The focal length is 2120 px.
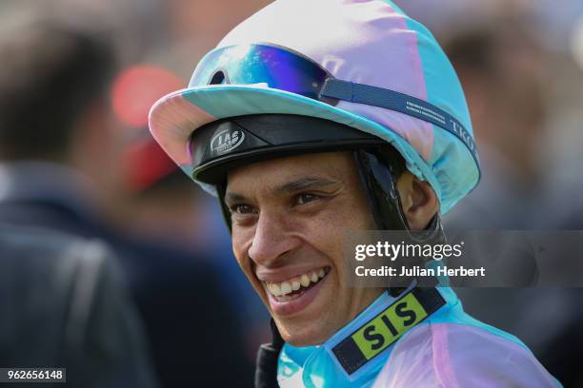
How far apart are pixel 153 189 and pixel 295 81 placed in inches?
196

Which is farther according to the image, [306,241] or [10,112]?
[10,112]

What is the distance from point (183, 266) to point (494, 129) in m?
3.10

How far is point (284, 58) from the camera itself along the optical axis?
561 cm

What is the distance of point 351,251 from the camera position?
225 inches

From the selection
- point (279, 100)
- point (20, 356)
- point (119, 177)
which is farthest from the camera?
point (119, 177)

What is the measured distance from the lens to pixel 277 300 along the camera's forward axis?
19.4 feet

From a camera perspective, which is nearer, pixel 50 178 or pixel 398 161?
pixel 398 161

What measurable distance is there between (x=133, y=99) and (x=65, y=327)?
238 inches

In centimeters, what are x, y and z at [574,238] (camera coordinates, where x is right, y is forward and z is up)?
(83, 617, -13)

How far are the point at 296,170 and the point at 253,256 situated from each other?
269mm

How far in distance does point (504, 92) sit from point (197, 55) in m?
3.25

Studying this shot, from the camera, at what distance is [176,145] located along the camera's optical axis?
255 inches

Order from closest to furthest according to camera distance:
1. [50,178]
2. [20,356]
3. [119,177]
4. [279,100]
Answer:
1. [279,100]
2. [20,356]
3. [50,178]
4. [119,177]

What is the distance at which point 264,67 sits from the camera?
5609 millimetres

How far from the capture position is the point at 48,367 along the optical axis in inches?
259

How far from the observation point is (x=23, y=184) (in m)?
8.14

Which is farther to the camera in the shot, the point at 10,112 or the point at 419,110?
the point at 10,112

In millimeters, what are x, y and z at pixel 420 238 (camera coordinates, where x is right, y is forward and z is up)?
(356, 5840, -122)

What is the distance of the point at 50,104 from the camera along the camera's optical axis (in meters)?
8.45

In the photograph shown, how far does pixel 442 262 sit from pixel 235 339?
3022mm

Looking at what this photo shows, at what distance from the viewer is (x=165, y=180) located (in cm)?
1054

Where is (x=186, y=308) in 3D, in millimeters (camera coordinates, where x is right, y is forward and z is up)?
(-433, 8703, -472)
